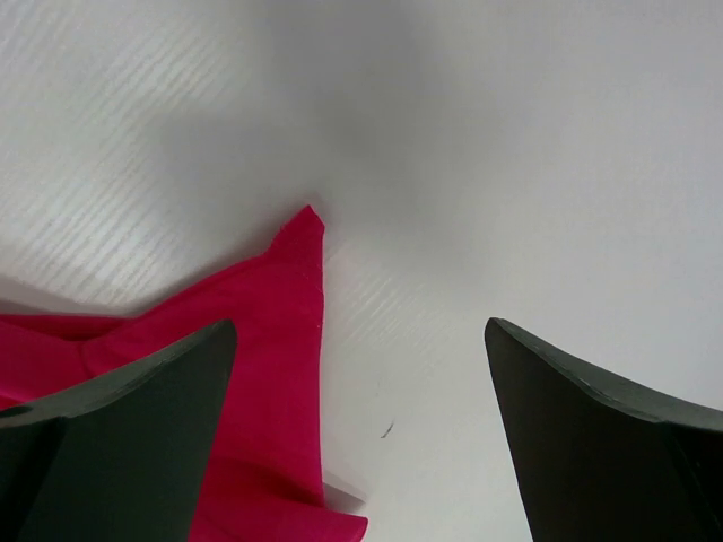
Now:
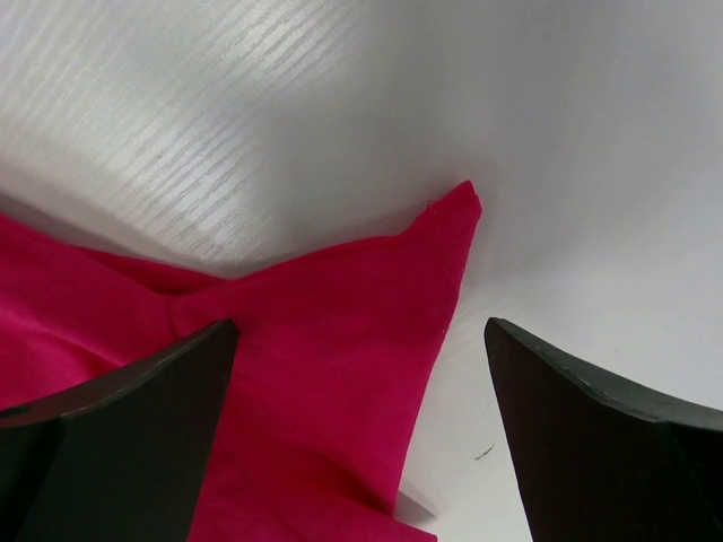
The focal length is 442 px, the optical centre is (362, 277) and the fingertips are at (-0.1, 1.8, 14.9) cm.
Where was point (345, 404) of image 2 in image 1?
[250, 404]
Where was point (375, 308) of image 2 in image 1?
[256, 317]
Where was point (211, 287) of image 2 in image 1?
[117, 327]
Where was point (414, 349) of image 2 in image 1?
[299, 348]
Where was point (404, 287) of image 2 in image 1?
[276, 296]
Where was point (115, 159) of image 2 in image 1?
[10, 232]
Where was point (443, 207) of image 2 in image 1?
[292, 227]
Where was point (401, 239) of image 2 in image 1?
[265, 258]
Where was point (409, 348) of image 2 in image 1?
[295, 347]
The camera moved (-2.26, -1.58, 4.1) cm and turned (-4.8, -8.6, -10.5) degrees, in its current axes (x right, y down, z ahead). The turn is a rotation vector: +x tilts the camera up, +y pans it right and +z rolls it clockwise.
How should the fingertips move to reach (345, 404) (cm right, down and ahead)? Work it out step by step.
In image 1: (250, 404)
Lens distortion: small
With the camera's turn undone = (250, 404) rotated by (4.8, 8.6, 10.5) degrees = (303, 346)
Parallax in y = 346 - 404 = -58 px
Pixels from centre = 346 - 277 = 69 px
Depth = (focal length * move down - pixels from centre * move ahead) / parallax = (442 * (-1.58) - 69 * 4.1) / (-58) = (-698.36 - 282.9) / (-58) = -981.26 / (-58) = 16.9 cm
Right of the camera = (x - centre x) * depth / focal length = (345 - 362) * 16.9 / 442 = -0.6 cm
Down from the camera = (y - centre y) * depth / focal length = (404 - 277) * 16.9 / 442 = 4.9 cm
From the fingertips = (right, down, depth) - fingertips = (-0.6, 4.9, 16.9) - (-0.1, 1.8, 14.9) = (-0.5, 3.1, 2.0) cm
Between the fingers? no
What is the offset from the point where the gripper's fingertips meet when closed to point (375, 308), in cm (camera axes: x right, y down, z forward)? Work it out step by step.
In image 1: (256, 317)
Lens distortion: small
With the camera's turn undone = (256, 317) rotated by (4.8, 8.6, 10.5) degrees = (322, 266)
Parallax in x = 322 - 375 = -53 px
Pixels from centre = 322 - 362 = -40 px
Depth = (focal length * move right - pixels from centre * move ahead) / parallax = (442 * (-2.26) - (-40) * 4.1) / (-53) = (-998.92 - (-164)) / (-53) = -834.92 / (-53) = 15.8 cm
Right of the camera = (x - centre x) * depth / focal length = (375 - 362) * 15.8 / 442 = 0.5 cm
Down from the camera = (y - centre y) * depth / focal length = (308 - 277) * 15.8 / 442 = 1.1 cm
From the fingertips = (right, down, depth) - fingertips = (0.5, 1.1, 15.8) - (-0.1, 1.8, 14.9) = (0.6, -0.7, 0.9) cm
Between the fingers? maybe
